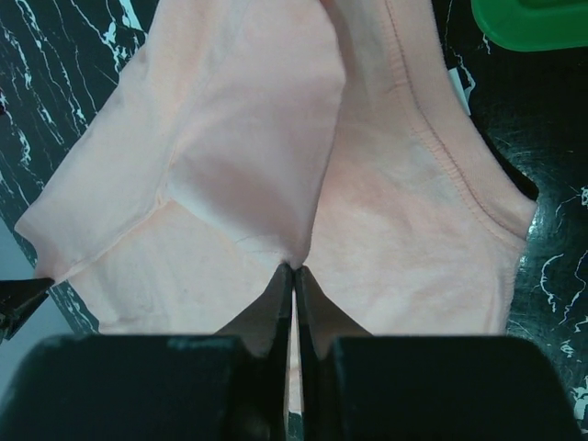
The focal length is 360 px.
1. Euclidean distance, fingertips → the pink cloth at pixel [168, 216]?
A) 25.4cm B) 12.3cm C) 2.9cm D) 5.9cm
A
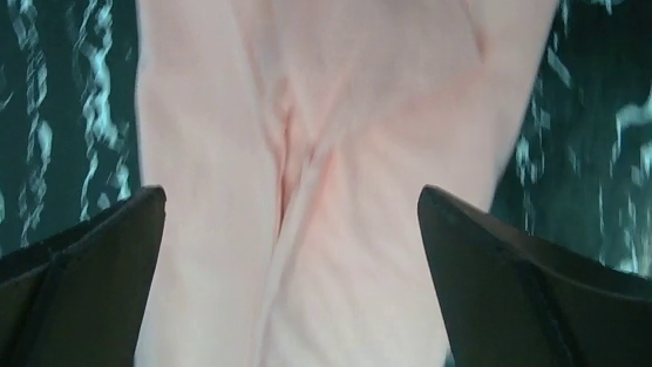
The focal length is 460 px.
2. Euclidean distance, fingertips → the pink cloth at pixel [346, 6]?
A) 6.2cm B) 12.9cm C) 9.0cm
B
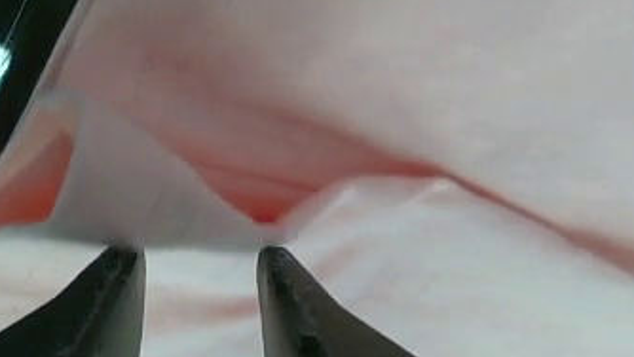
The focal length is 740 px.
3. Euclidean distance, fingertips → the pink cloth at pixel [445, 14]?
A) 24.8cm B) 13.6cm C) 7.4cm D) 45.4cm
C
